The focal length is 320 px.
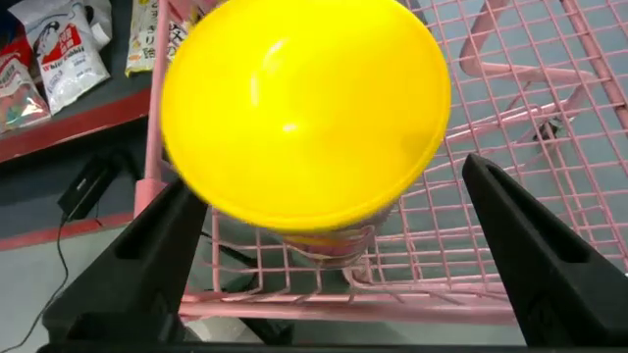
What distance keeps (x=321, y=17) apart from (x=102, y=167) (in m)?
1.16

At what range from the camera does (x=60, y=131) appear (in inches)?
24.15

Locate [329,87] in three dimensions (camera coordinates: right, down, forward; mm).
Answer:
(4, -21, 73)

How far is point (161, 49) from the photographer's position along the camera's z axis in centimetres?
23.2

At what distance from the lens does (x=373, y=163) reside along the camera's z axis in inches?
2.69

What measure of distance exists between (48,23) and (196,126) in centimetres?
73.5

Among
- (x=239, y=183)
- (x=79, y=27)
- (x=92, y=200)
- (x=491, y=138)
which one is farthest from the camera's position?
(x=92, y=200)

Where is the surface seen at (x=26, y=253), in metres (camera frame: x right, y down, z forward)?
(-1.044, 0.266, 1.182)

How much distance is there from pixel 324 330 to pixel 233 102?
2.954ft

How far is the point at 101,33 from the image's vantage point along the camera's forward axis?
0.57 m

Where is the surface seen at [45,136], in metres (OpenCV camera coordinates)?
(-0.515, -0.085, 0.623)

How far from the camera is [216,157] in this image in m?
0.07

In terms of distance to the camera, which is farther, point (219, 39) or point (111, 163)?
point (111, 163)

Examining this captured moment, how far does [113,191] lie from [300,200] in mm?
1146

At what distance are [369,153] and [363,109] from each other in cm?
1.0

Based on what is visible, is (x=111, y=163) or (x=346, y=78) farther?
(x=111, y=163)

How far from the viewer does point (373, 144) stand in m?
0.07

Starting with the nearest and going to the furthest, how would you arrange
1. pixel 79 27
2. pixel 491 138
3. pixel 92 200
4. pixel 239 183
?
1. pixel 239 183
2. pixel 79 27
3. pixel 491 138
4. pixel 92 200

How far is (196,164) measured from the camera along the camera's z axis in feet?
0.24

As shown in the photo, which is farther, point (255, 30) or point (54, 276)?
point (54, 276)

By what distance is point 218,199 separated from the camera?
7.2 cm

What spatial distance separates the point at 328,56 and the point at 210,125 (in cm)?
3.2

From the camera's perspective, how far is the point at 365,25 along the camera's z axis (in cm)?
7.6
